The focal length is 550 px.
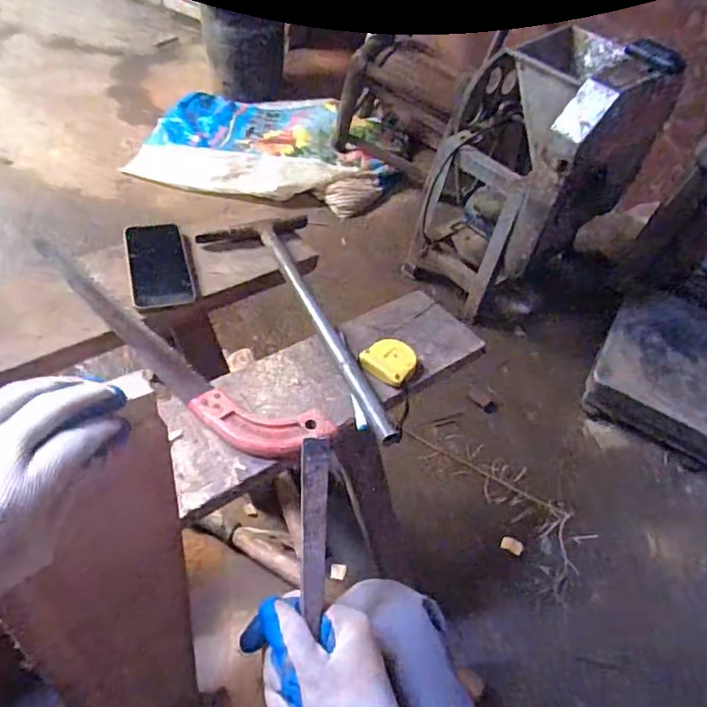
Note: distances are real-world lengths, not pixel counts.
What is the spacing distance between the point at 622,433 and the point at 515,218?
52.4cm

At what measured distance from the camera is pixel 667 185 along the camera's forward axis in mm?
1504

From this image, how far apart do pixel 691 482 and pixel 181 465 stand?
1.082m

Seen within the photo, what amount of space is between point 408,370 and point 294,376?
0.133 m

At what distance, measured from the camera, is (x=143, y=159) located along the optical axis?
176.6cm

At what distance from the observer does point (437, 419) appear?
1.149 metres

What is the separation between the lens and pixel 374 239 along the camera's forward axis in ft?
5.488

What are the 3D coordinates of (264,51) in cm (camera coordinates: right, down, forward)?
(-31.3, -106.3, 194.1)

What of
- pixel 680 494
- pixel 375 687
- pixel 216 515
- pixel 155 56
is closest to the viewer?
pixel 375 687

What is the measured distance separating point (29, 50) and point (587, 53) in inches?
86.28

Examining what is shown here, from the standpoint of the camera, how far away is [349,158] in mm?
1719

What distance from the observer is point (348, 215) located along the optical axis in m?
1.683

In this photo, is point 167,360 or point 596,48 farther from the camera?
point 596,48

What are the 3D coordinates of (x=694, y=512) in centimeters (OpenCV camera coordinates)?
(71.8, 33.5, 116.3)

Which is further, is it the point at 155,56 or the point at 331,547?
the point at 155,56

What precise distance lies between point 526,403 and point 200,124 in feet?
4.632

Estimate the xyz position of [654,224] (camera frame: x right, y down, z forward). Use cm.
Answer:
(82.2, -35.2, 151.0)

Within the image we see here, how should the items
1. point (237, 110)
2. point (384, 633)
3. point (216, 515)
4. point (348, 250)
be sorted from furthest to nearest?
point (237, 110), point (348, 250), point (216, 515), point (384, 633)

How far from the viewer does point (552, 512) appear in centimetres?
106.5

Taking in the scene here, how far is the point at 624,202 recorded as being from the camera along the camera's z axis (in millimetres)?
1557

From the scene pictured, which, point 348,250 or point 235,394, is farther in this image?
point 348,250

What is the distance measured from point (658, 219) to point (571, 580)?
40.56 inches

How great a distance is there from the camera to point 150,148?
177.3 cm
